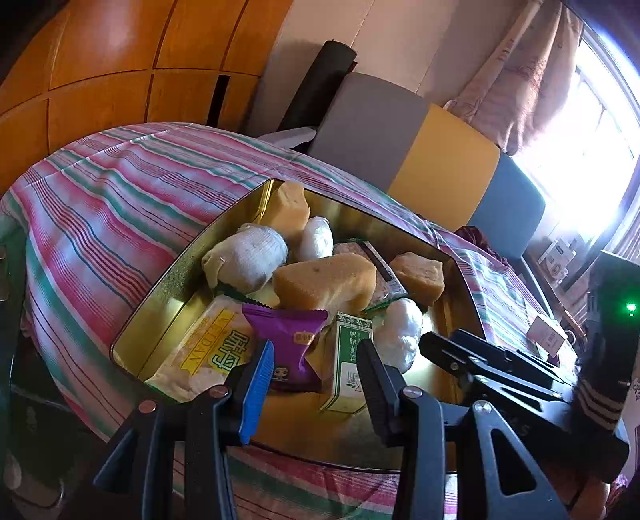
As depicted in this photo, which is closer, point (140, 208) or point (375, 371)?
point (375, 371)

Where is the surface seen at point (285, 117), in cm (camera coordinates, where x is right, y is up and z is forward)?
(-13.8, 76.2, 97.3)

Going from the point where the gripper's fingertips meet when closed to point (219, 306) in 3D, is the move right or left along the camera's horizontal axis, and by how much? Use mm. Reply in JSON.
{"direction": "left", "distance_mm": 71}

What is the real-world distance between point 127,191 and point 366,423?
389 mm

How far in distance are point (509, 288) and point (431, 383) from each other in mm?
457

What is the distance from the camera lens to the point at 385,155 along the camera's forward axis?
2.882 feet

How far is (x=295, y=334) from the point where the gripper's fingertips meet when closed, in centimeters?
2.5

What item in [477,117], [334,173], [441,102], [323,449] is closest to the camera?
[323,449]

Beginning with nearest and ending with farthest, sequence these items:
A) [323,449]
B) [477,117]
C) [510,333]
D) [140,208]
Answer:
[323,449] → [140,208] → [510,333] → [477,117]

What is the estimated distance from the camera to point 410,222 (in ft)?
1.532

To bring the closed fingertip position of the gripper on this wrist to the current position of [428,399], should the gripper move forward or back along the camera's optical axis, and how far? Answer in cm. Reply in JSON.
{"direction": "back", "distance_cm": 6.2}

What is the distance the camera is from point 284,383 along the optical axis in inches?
6.05

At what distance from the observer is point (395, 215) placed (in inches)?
18.18

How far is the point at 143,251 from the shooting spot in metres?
0.203

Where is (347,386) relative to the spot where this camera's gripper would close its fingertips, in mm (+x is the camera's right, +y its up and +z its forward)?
(21, -33, 15)

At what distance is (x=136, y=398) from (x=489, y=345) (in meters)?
0.263

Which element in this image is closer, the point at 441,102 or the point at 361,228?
the point at 361,228

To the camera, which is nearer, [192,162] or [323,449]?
[323,449]

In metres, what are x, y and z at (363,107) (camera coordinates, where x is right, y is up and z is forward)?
(0.200, 0.706, 0.820)

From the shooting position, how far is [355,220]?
0.306 metres

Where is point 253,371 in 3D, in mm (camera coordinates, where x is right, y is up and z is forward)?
(-24, -36, 89)

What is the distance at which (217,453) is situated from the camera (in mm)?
49

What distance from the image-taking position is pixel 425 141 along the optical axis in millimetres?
811

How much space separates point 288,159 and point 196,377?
0.476 meters

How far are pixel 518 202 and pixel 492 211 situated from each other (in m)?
0.163

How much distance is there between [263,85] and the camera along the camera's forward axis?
1.033 m

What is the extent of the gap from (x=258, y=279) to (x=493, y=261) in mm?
638
